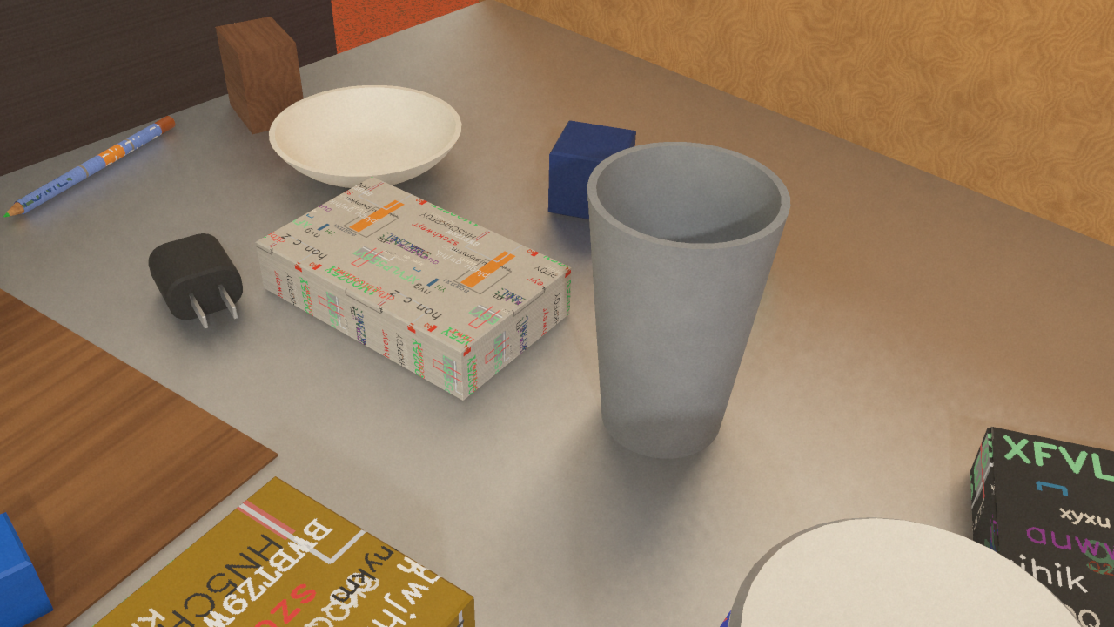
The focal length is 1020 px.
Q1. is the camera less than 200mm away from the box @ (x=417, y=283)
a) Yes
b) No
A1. b)

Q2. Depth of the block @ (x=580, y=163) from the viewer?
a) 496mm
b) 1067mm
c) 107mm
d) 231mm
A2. a)

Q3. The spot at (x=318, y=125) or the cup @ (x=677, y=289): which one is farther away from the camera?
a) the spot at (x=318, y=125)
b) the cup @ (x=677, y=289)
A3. a)

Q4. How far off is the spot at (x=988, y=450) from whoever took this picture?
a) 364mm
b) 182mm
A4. a)

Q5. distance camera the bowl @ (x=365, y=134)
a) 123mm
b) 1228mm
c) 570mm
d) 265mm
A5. c)

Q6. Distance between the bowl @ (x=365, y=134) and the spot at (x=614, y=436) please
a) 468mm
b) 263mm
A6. b)

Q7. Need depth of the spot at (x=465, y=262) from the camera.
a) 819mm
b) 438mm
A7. b)

